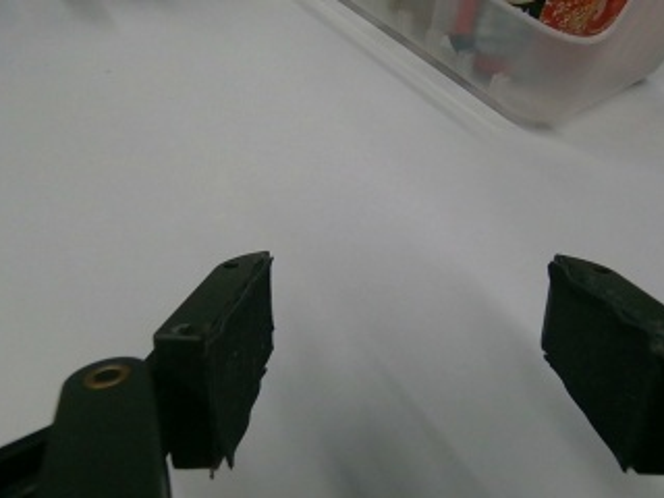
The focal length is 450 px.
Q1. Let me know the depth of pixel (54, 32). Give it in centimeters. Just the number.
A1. 25.6

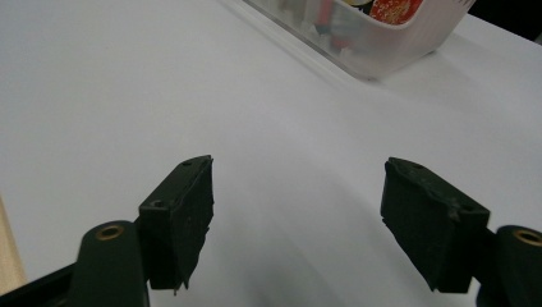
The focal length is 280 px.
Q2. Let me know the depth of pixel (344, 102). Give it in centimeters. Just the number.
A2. 21.5

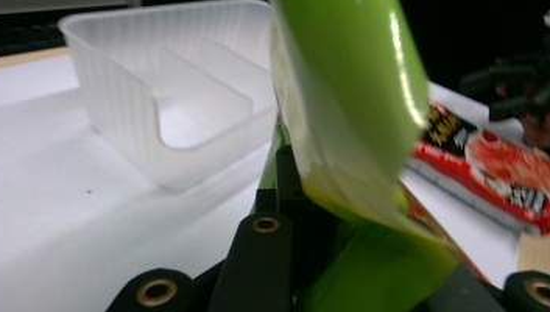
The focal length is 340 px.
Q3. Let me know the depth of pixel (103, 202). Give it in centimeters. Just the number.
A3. 25.2

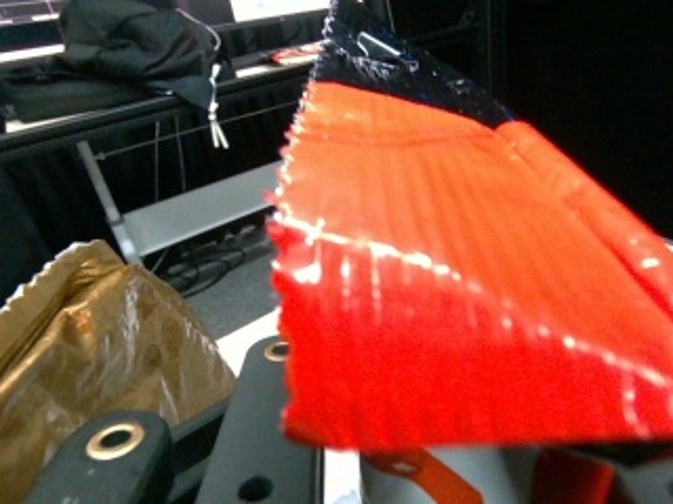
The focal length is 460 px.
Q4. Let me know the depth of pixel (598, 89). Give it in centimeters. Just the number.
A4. 112.6

